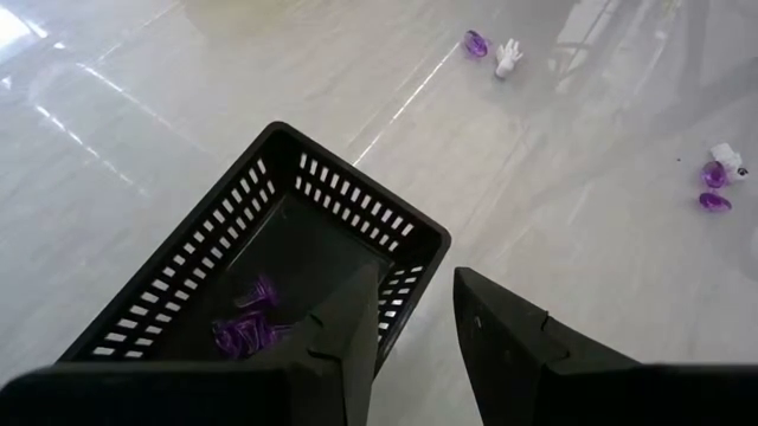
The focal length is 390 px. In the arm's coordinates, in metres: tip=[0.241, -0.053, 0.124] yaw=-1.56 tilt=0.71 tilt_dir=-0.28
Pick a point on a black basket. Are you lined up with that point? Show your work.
Black basket: pixel (296, 220)
Spot straight below the gripper: (348, 316)
Error right in the image ~ -0.034 m
Error up in the image ~ 0.056 m
Image right, in the arm's axes = (cos(yaw), sin(yaw)) = (cos(-1.56), sin(-1.56)) = (0.011, -1.000)
Image up, in the arm's axes = (-sin(yaw), cos(yaw)) = (1.000, 0.011)
Move = error right * image right + error up * image up = -0.034 * (0.011, -1.000) + 0.056 * (1.000, 0.011) = (0.056, 0.035) m
Goal = tip + move = (0.241, -0.053) + (0.056, 0.035) = (0.297, -0.018) m
Length of the move = sqrt(0.056**2 + 0.035**2) = 0.066 m
Lined up (within 0.02 m)? 0.066 >= 0.02, so no
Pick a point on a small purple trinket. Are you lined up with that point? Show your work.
Small purple trinket: pixel (714, 202)
Spot straight below the gripper: (348, 316)
Error right in the image ~ 0.295 m
Error up in the image ~ 0.091 m
Image right, in the arm's axes = (cos(yaw), sin(yaw)) = (cos(-1.56), sin(-1.56)) = (0.011, -1.000)
Image up, in the arm's axes = (-sin(yaw), cos(yaw)) = (1.000, 0.011)
Move = error right * image right + error up * image up = 0.295 * (0.011, -1.000) + 0.091 * (1.000, 0.011) = (0.094, -0.294) m
Goal = tip + move = (0.241, -0.053) + (0.094, -0.294) = (0.335, -0.347) m
Length of the move = sqrt(0.094**2 + (-0.294)**2) = 0.309 m
Lined up (within 0.02 m)? 0.309 >= 0.02, so no
